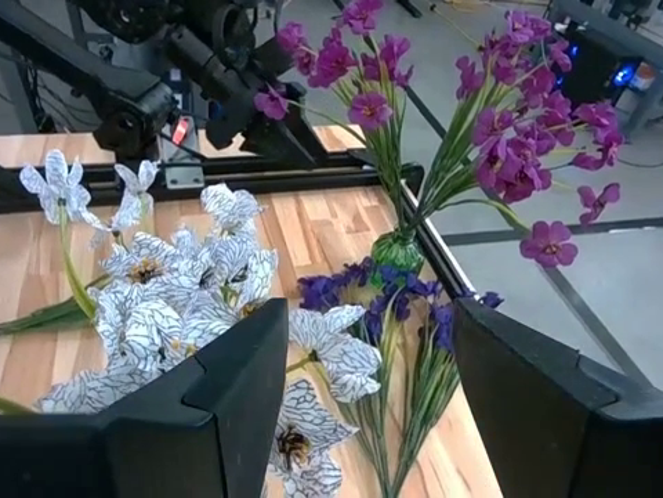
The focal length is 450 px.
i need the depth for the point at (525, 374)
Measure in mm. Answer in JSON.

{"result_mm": 75}

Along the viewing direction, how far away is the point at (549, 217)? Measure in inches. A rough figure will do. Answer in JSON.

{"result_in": 84}

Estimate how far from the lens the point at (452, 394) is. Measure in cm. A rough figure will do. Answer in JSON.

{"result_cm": 47}

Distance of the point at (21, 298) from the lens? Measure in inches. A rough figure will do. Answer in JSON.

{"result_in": 19}

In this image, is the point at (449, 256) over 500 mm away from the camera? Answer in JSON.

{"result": true}

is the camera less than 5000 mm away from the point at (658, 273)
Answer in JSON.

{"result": true}

